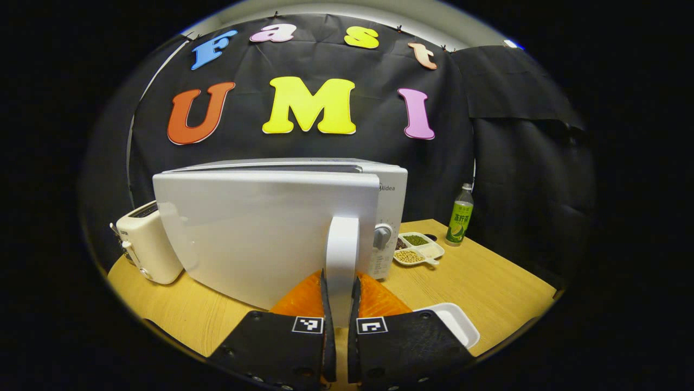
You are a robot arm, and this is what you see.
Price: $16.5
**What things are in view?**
There is a white microwave, a cream toaster, a bottle, a divided dish of food, a white tray, colourful letters on a black curtain, and a gripper over a wooden table.

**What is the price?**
The price is $16.5.

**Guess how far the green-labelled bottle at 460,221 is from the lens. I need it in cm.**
41.3 cm

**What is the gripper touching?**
It appears to be gripping the white handle of the microwave door.

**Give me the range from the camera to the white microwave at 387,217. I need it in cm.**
25.4 cm

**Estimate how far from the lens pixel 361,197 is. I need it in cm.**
12.4 cm

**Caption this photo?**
A gripper reaches for a microwave door beneath colourful letters spelling "Fast UMI".

